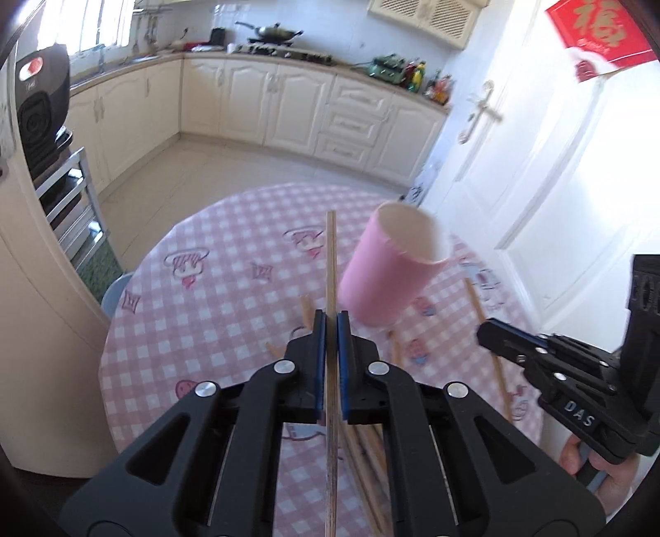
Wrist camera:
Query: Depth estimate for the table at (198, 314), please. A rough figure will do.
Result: approximately 9 inches
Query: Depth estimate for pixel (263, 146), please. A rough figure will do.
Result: approximately 71 inches
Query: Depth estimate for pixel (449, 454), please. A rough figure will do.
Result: approximately 2 inches
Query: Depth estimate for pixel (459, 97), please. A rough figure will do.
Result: approximately 52 inches
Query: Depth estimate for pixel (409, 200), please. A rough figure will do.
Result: approximately 54 inches
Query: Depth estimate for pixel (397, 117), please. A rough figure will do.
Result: approximately 60 inches
